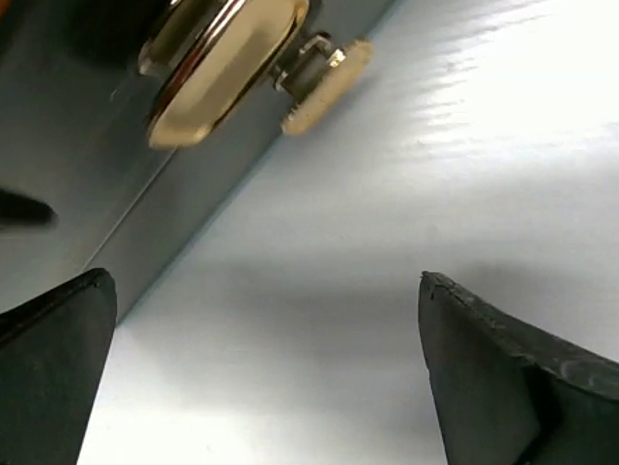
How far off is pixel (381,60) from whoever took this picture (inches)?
8.4
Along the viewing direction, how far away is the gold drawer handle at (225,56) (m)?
0.112
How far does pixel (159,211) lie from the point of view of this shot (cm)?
19.2
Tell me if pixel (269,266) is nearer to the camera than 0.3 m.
Yes.
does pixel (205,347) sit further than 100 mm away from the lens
Yes.
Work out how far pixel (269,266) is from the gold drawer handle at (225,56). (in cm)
14.0
